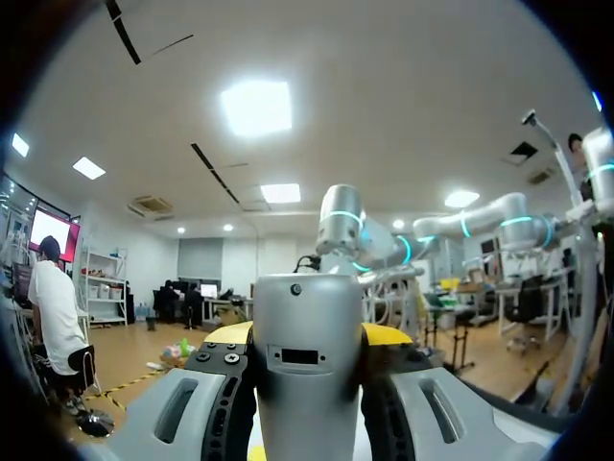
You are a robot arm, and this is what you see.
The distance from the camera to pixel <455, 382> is 0.04 meters.
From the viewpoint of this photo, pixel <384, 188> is 3.23 meters away.
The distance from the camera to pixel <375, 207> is 4.00 meters.
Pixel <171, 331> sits 3.22 meters from the camera.
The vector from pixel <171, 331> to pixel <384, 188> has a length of 5.07 meters.
